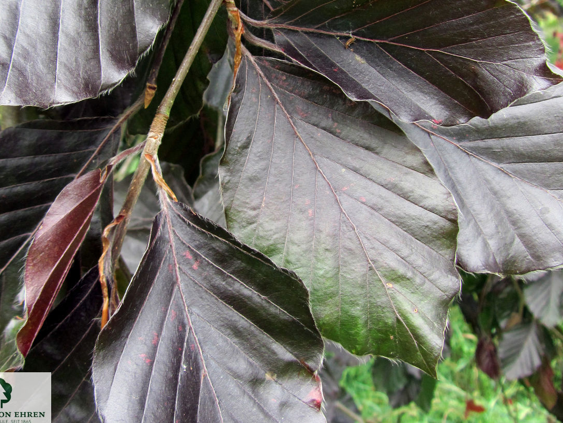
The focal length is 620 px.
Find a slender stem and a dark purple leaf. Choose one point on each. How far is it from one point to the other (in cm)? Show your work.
Slender stem: at (172, 94), depth ≈ 15.6 cm
Dark purple leaf: at (342, 210), depth ≈ 14.8 cm
Gap across the image ≈ 5.0 cm
Depth gap = 15.6 − 14.8 = 0.8 cm
Straight-line distance = √(gap across the image² + depth gap²) = √(5.0² + 0.8²) = 5.1 cm
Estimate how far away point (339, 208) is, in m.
0.149
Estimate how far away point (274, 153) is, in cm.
15.3
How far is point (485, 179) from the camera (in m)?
0.167
